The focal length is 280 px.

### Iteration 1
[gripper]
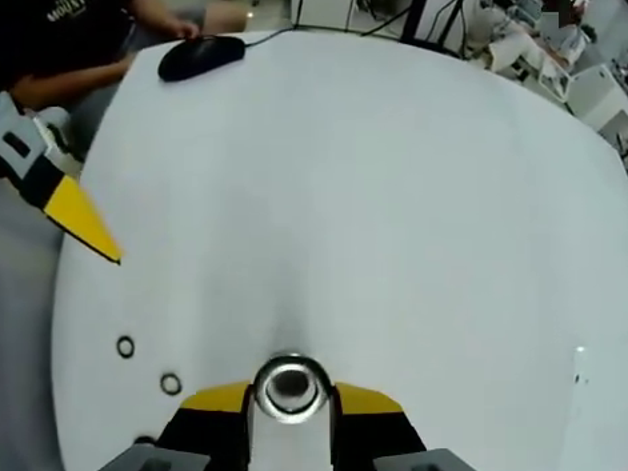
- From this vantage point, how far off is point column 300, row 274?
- 21.3 centimetres
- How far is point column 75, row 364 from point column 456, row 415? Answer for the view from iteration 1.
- 33.9 centimetres
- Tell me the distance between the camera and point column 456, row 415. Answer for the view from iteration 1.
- 18.4 centimetres

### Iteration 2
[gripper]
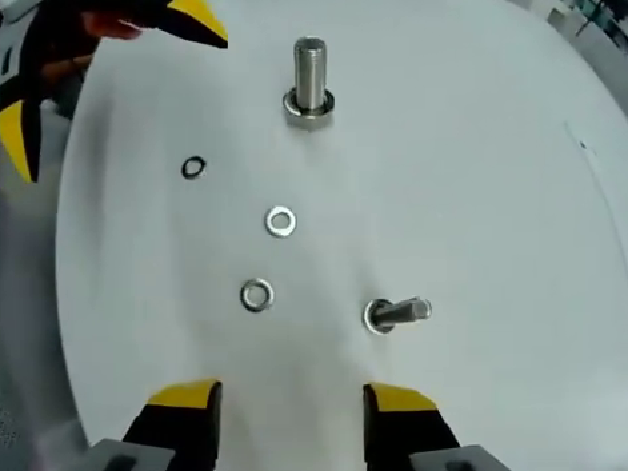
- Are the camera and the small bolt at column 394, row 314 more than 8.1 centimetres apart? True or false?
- true

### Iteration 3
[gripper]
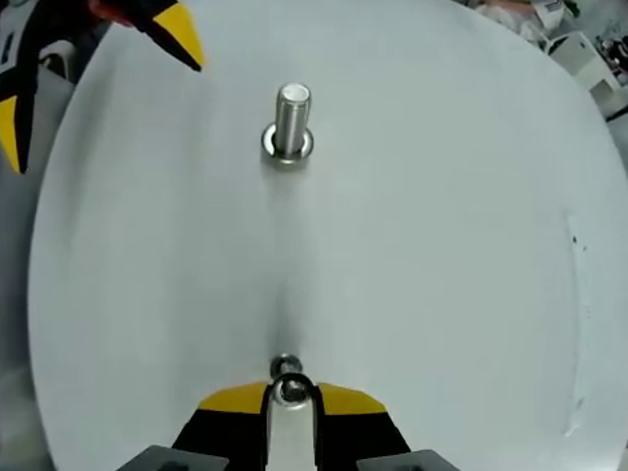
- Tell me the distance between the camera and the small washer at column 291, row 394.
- 11.4 centimetres
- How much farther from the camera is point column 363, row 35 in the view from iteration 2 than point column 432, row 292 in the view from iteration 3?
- 5.3 centimetres

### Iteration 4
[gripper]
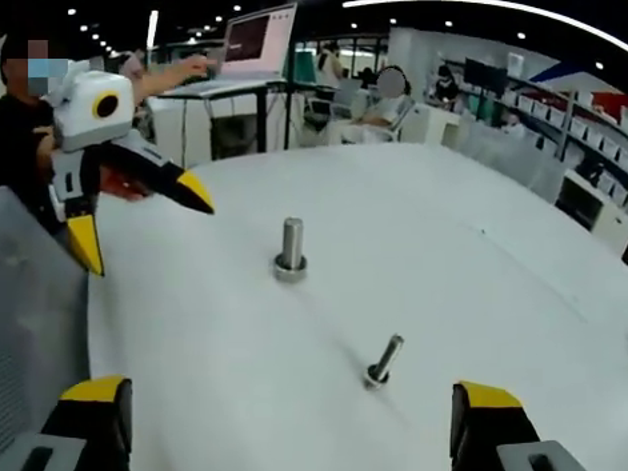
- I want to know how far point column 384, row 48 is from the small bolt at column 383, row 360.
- 527.0 centimetres
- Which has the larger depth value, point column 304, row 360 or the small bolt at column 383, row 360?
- point column 304, row 360
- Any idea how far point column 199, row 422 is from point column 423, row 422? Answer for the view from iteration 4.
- 17.2 centimetres
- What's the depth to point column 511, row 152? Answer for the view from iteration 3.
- 25.6 centimetres
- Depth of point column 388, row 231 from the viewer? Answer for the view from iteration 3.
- 20.2 centimetres
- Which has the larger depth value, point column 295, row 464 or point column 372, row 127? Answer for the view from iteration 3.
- point column 372, row 127
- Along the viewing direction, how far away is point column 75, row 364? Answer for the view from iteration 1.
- 16.2 centimetres
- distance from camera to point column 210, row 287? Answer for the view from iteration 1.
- 20.2 centimetres
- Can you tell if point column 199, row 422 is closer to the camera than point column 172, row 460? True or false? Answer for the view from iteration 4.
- false
